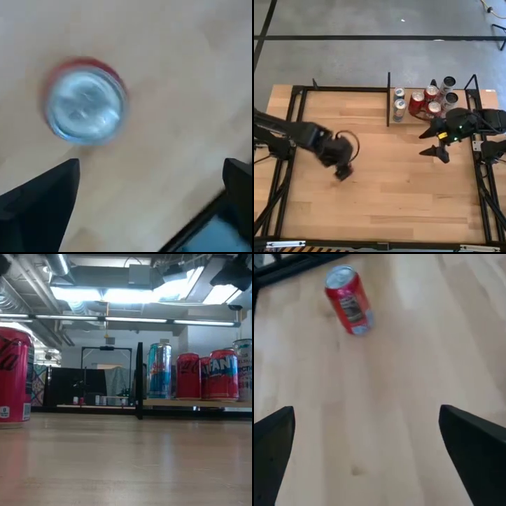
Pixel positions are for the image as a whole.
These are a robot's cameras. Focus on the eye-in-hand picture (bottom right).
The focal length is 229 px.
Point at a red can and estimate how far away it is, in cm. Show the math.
Position in the image: (348, 299)
Edge pixels: (333, 267), (366, 332)
Size in pixels = √((366 - 333)² + (332 - 267)²) = 73 px
Real size ≈ 13.1 cm
Distance from the camera = focal length × real size / size in pixels = 229 × 13.1 / 73 = 41.1 cm
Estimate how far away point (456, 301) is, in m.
0.426
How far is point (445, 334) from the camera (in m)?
0.401
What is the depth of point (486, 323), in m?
0.386
